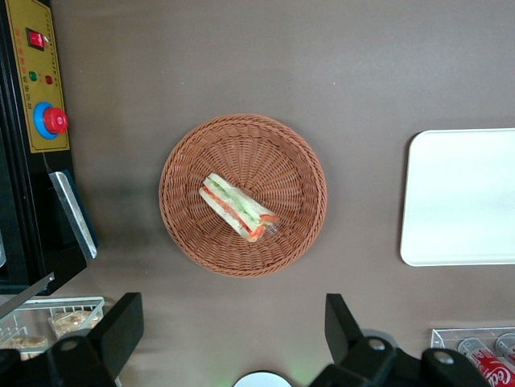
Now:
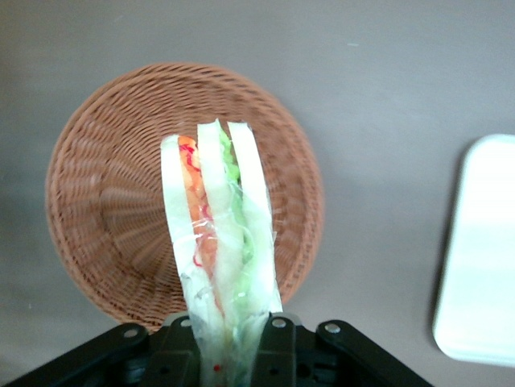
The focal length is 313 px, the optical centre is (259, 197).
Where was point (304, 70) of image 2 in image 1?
[305, 102]
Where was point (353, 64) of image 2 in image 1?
[335, 95]
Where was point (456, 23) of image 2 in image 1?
[396, 63]
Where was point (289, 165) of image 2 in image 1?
[303, 165]
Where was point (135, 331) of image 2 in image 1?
on the gripper
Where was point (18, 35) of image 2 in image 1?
[120, 102]
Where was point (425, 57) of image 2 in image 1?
[379, 86]
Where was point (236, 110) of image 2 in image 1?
[268, 135]
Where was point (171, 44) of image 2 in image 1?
[219, 96]
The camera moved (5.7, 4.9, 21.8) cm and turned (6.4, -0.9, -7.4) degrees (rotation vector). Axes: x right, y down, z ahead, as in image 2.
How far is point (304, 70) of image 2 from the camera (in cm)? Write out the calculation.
In image 1: (305, 102)
Lens distortion: small
Without the rotation = (305, 102) rotated by (-6.4, 0.9, 7.4) degrees = (318, 146)
Parallax in y = 146 - 70 = 76 px
Pixels from centre = 146 - 197 = -51 px
Depth = (focal length · move down - pixels from centre · move ahead) / parallax = (313 · 4.9 - (-51) · 21.8) / 76 = (1533.7 - (-1111.8)) / 76 = 2645.5 / 76 = 34.8 cm
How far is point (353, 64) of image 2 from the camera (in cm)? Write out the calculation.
In image 1: (335, 95)
Lens distortion: small
Without the rotation = (335, 95) rotated by (-6.4, 0.9, 7.4) degrees = (348, 143)
Parallax in y = 143 - 64 = 79 px
Pixels from centre = 143 - 197 = -54 px
Depth = (focal length · move down - pixels from centre · move ahead) / parallax = (313 · 4.9 - (-54) · 21.8) / 79 = (1533.7 - (-1177.2)) / 79 = 2710.9 / 79 = 34.3 cm
